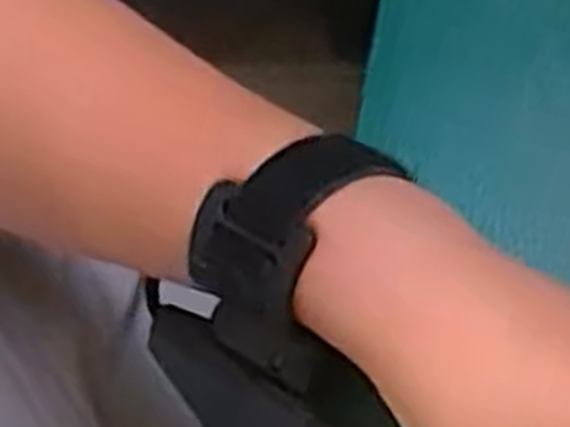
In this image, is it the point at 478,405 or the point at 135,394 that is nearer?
the point at 478,405

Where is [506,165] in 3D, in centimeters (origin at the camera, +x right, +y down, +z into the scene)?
(7.8, -1.7, 39.3)

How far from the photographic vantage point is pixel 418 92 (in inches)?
15.74

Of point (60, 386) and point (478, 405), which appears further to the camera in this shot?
point (60, 386)

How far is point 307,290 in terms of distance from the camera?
29.5 centimetres

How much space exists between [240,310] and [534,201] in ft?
0.430

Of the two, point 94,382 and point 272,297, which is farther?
point 94,382

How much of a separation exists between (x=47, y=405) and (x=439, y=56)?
0.723 ft

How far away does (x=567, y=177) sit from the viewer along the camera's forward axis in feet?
1.287

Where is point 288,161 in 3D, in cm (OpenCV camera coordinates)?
(0.1, -1.4, 30.7)

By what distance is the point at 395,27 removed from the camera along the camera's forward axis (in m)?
0.412

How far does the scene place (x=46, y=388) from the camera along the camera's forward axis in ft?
1.575

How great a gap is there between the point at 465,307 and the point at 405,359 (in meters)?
0.020

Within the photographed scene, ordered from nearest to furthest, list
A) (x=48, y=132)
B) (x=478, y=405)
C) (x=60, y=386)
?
(x=478, y=405) → (x=48, y=132) → (x=60, y=386)

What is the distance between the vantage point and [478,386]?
282mm

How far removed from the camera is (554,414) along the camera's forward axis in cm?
27.7

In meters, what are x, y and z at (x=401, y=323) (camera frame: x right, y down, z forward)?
(0.030, 0.028, 0.287)

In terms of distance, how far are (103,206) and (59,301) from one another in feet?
0.511

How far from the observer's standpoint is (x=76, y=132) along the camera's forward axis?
13.43 inches

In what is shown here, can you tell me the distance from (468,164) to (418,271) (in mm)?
111

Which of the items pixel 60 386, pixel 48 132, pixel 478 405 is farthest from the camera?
pixel 60 386

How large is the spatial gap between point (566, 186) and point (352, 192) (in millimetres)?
122

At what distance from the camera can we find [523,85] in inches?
15.98
